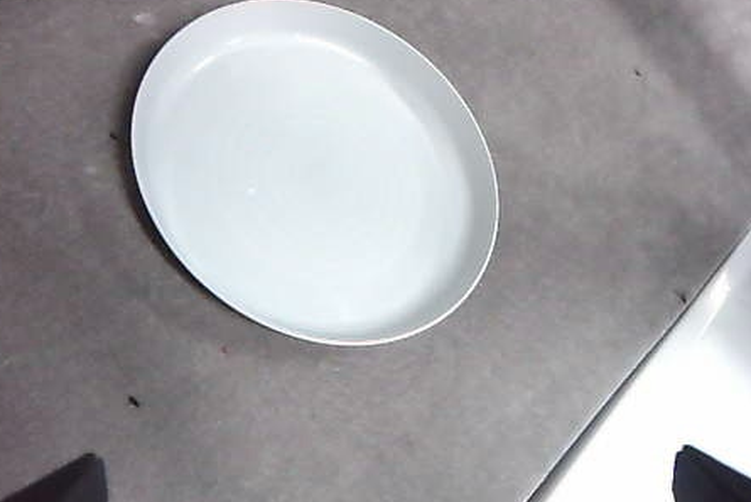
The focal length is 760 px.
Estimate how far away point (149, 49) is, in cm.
37.5
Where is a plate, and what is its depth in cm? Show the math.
Position in the image: (314, 166)
Edges: (177, 33), (452, 309)
Size in the image = √((452 − 177)² + (309 − 33)²) = 390 px
True size ≈ 18.7 cm
Distance from the camera = focal length × true size / size in the image = 760 × 18.7 / 390 = 36.4 cm
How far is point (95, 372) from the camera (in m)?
0.31
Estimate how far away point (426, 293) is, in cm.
38.4
